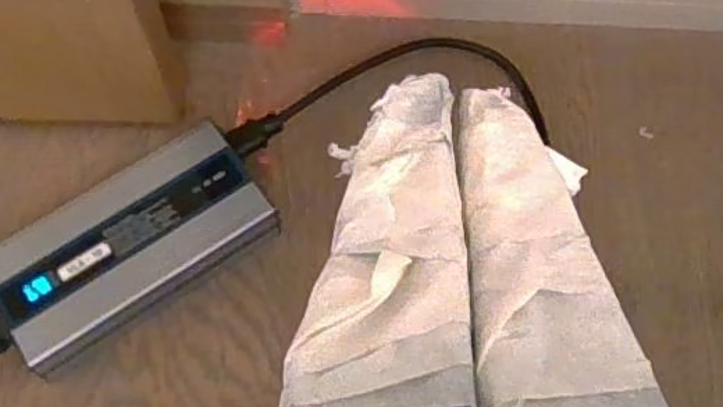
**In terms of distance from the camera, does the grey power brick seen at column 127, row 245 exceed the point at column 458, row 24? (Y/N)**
N

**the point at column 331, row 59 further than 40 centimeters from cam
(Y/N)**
Y

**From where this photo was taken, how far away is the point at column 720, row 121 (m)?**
0.811 meters

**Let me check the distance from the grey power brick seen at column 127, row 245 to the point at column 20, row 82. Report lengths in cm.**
15.9 centimeters

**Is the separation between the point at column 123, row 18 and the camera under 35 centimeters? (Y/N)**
N

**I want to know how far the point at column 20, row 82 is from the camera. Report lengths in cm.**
72.2 centimeters

